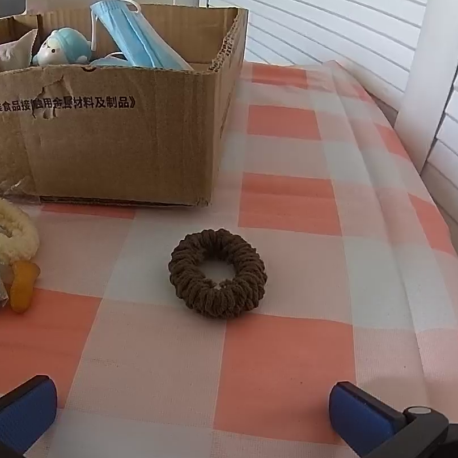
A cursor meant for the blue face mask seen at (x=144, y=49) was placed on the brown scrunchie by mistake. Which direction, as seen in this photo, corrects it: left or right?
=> left
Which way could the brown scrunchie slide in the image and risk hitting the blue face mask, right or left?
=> left
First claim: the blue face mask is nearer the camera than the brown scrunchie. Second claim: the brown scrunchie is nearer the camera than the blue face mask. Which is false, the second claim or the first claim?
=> the first claim
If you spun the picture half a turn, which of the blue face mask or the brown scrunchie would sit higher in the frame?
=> the brown scrunchie
